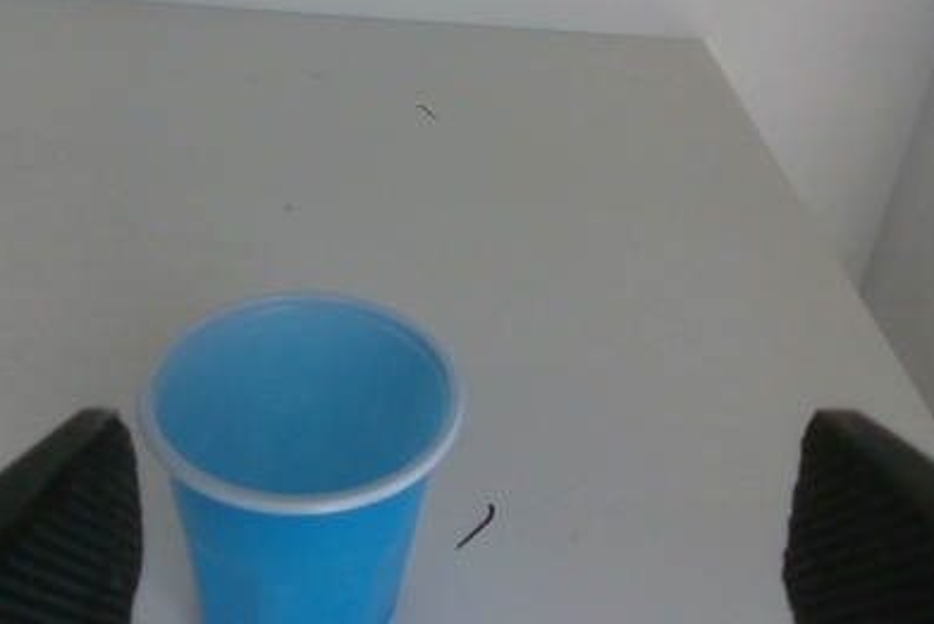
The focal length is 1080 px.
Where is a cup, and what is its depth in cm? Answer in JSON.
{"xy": [302, 400], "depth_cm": 27.9}
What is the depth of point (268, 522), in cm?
21.6
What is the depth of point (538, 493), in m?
0.320
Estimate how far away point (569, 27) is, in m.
0.634
